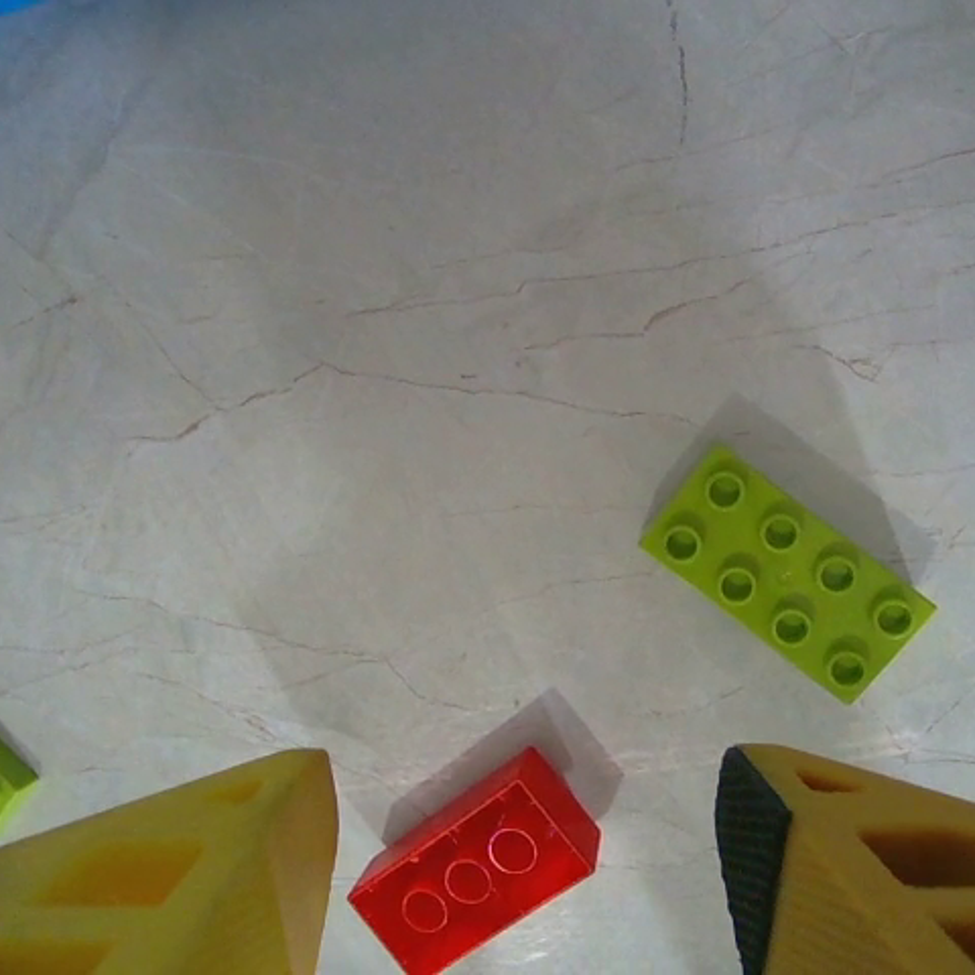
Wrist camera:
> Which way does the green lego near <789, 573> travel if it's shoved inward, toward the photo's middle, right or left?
left
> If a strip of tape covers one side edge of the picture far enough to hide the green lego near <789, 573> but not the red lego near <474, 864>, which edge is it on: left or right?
right
